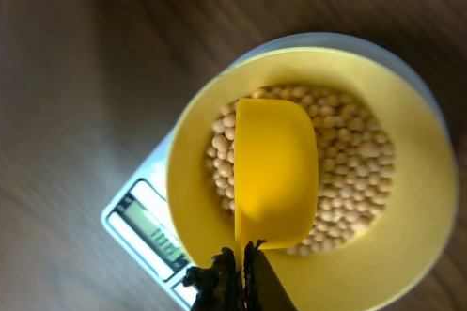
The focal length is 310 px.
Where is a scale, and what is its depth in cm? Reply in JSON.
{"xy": [136, 219], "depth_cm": 22.4}
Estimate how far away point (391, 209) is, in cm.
15.3
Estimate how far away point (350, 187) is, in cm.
15.8
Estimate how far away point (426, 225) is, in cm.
12.6
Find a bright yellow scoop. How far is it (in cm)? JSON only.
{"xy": [276, 150], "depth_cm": 11.3}
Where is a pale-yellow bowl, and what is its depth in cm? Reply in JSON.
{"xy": [343, 282], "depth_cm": 14.9}
